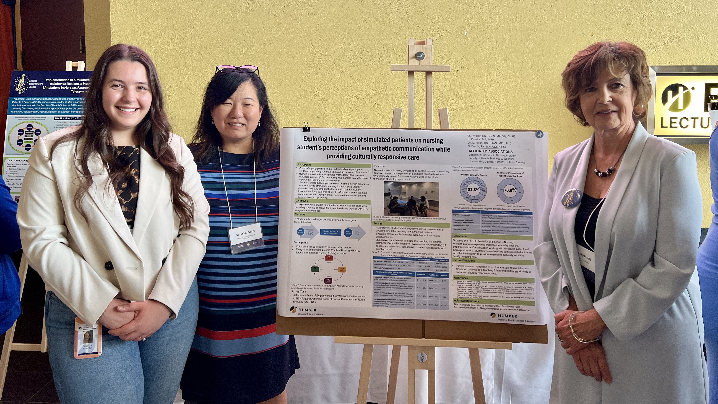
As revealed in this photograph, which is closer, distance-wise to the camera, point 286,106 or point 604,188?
point 604,188

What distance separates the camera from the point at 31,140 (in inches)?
90.3

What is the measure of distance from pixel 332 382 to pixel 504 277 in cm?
128

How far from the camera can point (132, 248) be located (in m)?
1.30

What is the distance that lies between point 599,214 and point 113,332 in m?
1.47

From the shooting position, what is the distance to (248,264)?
164 cm

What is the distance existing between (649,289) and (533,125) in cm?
156

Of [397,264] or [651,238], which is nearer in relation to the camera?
[651,238]

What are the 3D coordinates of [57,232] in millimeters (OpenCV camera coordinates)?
(-884, 88, 1257)

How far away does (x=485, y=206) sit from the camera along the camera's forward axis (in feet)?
4.78

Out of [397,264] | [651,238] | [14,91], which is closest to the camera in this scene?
[651,238]

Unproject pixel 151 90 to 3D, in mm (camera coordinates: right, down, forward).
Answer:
(-694, -372, 1435)

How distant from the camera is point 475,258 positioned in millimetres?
1444

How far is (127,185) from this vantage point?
1.36 meters

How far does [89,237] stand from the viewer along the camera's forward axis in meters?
1.29

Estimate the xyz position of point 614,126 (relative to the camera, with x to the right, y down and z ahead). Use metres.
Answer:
(0.77, -0.23, 1.29)

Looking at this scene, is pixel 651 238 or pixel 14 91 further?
pixel 14 91

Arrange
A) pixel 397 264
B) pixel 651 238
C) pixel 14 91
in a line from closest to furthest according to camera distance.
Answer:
pixel 651 238 → pixel 397 264 → pixel 14 91

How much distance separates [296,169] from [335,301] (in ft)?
1.56

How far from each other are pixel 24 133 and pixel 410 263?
2.21m

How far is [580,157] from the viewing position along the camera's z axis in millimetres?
1424

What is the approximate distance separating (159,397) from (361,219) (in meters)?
0.88

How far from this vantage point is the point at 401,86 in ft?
8.38
